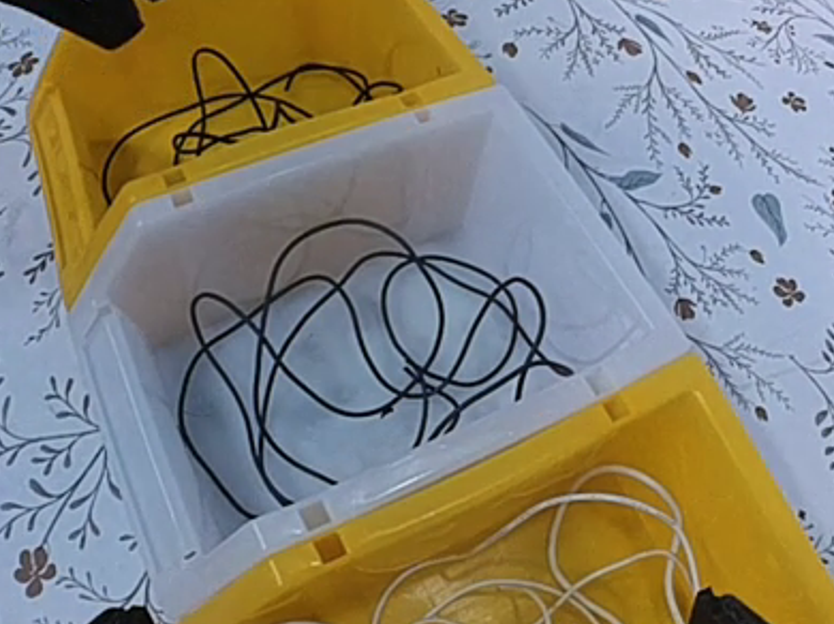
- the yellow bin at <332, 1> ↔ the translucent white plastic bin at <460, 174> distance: 12 centimetres
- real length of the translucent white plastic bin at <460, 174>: 18 centimetres
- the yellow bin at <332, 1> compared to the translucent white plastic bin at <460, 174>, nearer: The translucent white plastic bin
